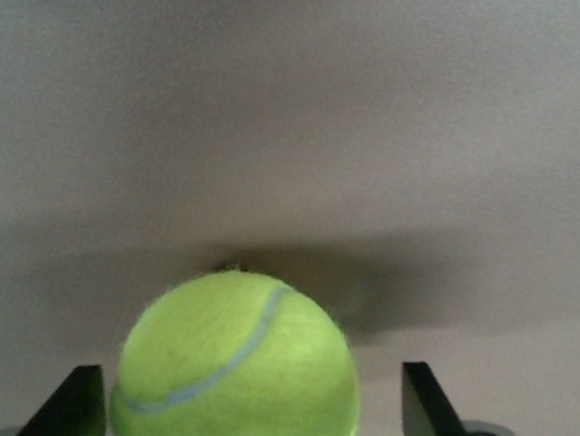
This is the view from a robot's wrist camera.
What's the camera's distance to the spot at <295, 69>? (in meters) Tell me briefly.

0.128 m, roughly.

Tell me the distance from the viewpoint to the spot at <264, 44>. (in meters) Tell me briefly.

Looks like 0.125 m.

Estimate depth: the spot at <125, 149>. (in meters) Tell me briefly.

Roughly 0.141 m.

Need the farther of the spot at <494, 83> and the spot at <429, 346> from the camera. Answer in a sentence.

That would be the spot at <429, 346>.

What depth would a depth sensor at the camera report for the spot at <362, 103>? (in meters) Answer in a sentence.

I'd estimate 0.133 m.

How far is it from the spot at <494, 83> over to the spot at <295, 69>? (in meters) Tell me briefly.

Straight line: 0.051 m.

